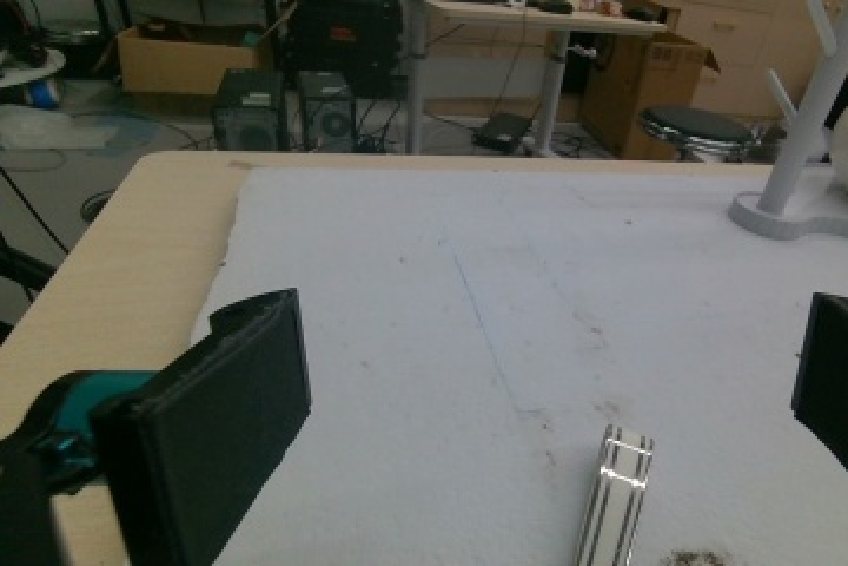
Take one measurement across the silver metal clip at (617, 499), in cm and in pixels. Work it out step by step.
Real size: about 1.7 cm
Edge pixels: (591, 494), (641, 505)
Size in pixels = sqrt((641 - 591)^2 + (505 - 494)^2) = 51 px
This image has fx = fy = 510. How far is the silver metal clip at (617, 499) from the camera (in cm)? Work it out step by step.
Distance from the camera = focal length * real size / size in pixels = 510 * 1.7 / 51 = 17.0 cm
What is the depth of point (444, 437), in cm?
20.5
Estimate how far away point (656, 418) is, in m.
0.23
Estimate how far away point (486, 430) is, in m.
0.21
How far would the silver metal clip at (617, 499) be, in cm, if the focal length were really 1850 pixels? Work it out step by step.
Distance from the camera = focal length * real size / size in pixels = 1850 * 1.7 / 51 = 61.7 cm
